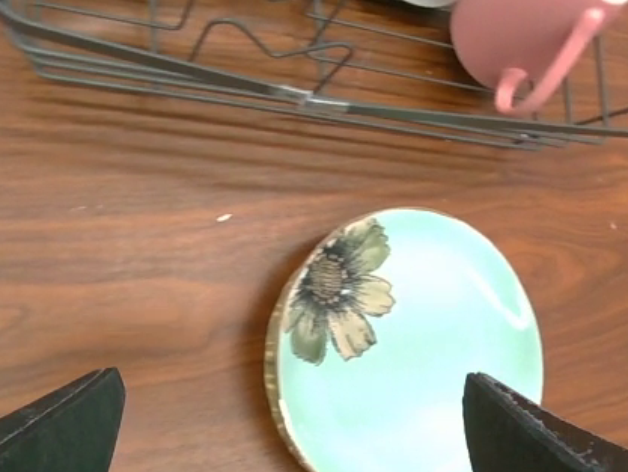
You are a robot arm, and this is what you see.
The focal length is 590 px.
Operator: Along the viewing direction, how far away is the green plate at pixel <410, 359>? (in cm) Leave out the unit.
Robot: 38.4
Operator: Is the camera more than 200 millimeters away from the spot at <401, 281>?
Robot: yes
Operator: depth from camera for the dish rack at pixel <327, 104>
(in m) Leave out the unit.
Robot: 0.306
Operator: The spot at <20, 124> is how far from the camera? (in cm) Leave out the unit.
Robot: 33.2
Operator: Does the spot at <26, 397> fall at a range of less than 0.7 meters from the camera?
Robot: yes
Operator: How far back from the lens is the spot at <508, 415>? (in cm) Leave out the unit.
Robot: 11.2
